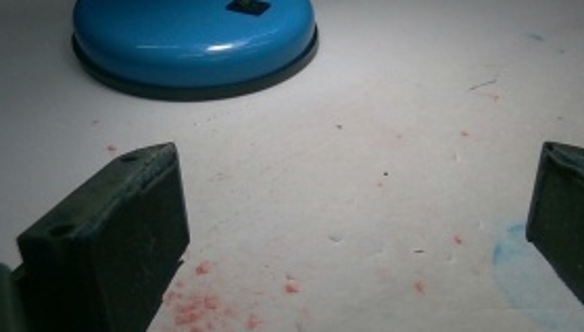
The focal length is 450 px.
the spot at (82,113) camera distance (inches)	9.2
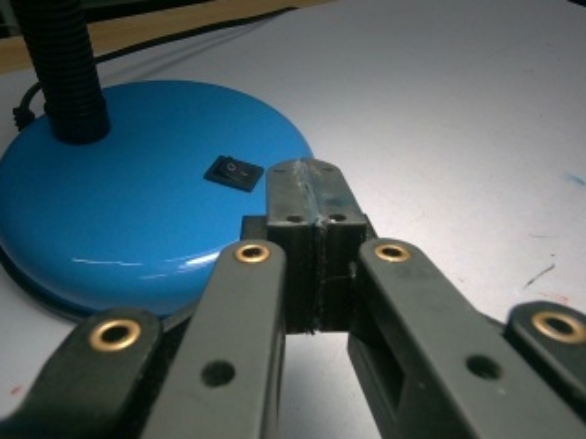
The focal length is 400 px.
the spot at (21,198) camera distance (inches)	5.8
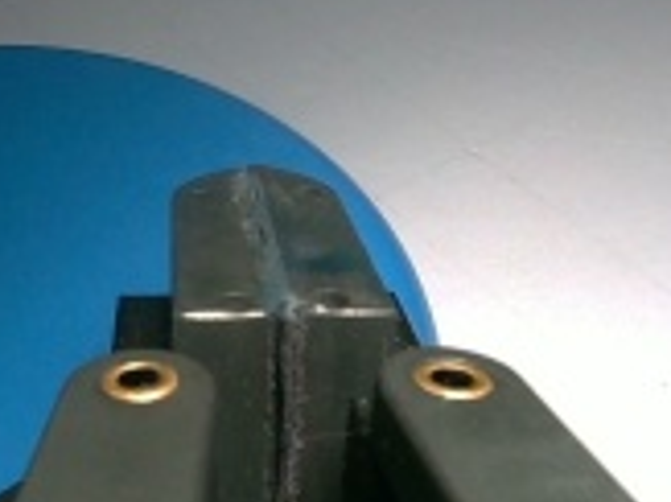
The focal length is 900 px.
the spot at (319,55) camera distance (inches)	8.7
